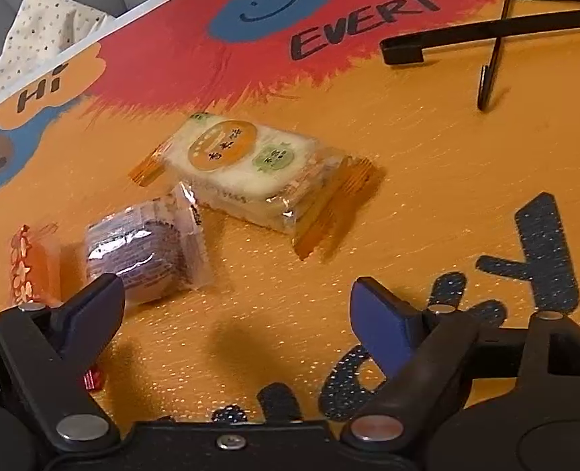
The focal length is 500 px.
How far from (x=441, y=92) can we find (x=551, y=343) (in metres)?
0.155

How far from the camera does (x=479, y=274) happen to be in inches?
6.34

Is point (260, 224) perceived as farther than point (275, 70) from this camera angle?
No

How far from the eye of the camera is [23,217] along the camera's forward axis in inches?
10.87

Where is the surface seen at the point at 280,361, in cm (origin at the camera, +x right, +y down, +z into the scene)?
(-0.2, 4.3, 16.9)

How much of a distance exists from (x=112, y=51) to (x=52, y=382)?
0.367 metres

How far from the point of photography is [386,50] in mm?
225

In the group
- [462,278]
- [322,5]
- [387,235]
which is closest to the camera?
[462,278]

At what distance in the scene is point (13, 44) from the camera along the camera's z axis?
797 mm

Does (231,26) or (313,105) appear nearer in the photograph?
(313,105)

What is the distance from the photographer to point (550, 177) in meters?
0.170

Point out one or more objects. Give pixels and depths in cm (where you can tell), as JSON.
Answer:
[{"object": "colourful printed table", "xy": [352, 57], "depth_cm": 25.3}, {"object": "purple clear-wrapped cake", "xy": [143, 251]}]

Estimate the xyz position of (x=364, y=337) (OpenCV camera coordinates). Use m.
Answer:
(0.019, 0.026, 0.125)

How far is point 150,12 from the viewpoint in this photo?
0.398 metres

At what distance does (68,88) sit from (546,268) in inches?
14.28

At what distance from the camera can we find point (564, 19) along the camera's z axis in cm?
19.9

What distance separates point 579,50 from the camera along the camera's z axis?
0.648 ft

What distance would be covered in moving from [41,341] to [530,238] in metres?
0.151
